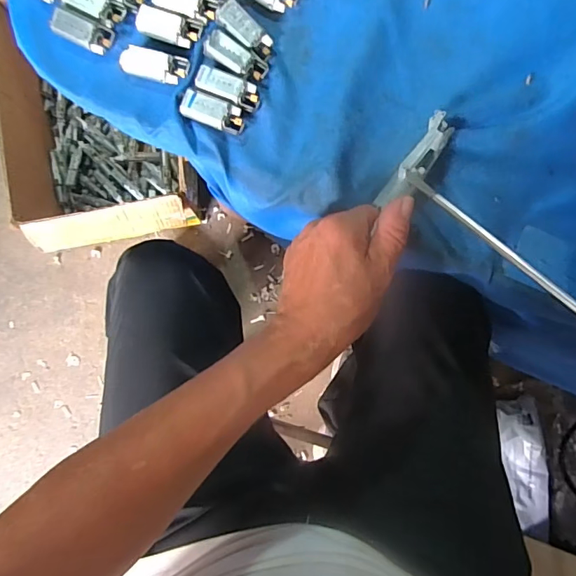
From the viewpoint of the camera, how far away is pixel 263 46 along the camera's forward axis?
0.35 m

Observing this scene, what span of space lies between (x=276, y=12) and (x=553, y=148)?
0.23 m

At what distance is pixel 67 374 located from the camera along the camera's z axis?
98.3 cm

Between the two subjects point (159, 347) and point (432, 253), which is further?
point (159, 347)

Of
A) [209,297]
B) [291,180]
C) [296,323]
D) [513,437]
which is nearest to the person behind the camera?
[296,323]

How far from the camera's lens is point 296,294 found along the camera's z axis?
310mm

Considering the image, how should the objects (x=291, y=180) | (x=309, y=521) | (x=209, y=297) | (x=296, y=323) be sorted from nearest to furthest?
(x=296, y=323) → (x=291, y=180) → (x=309, y=521) → (x=209, y=297)

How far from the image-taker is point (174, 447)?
0.27 meters

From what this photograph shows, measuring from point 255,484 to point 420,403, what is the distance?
0.569 feet

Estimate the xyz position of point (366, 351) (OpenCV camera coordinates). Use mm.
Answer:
(91, 74, 546)

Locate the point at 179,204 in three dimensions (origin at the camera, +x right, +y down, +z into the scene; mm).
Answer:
(-187, -145, 807)

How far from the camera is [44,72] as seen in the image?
0.36 m

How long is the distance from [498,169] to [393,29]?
130 millimetres

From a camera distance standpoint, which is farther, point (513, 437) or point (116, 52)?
point (513, 437)

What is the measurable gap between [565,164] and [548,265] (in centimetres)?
7.5

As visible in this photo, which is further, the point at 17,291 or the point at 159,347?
the point at 17,291

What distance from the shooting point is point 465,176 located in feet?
1.11

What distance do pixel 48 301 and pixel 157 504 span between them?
83.9 centimetres

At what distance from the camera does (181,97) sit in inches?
13.35

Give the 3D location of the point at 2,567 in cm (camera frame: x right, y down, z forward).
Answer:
(-14.5, 14.2, 23.6)

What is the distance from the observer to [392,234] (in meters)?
0.31

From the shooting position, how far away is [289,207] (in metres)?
0.35

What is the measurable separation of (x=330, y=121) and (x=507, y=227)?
0.15 metres
